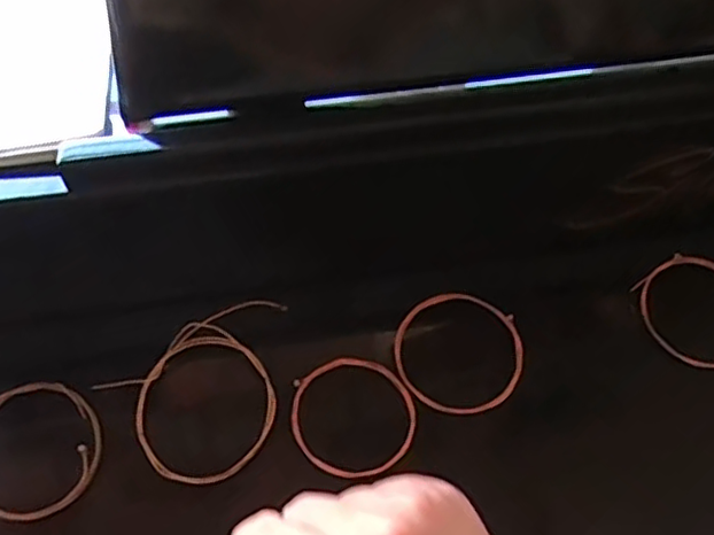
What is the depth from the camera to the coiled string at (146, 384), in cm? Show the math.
Edges: (135, 408), (286, 308)
True size across the line of sight ≈ 9.6 cm
Apparent size = √((286 - 135)² + (408 - 308)²) = 181 px
Focal length ≈ 720 px
Distance from the camera = focal length × true size / apparent size = 720 × 9.6 / 181 = 38.2 cm
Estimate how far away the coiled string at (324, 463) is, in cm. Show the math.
Edges: (290, 418), (416, 418)
True size across the line of sight ≈ 6.7 cm
Apparent size = 416 - 290 = 126 px
Distance from the camera = focal length × true size / apparent size = 720 × 6.7 / 126 = 38.3 cm
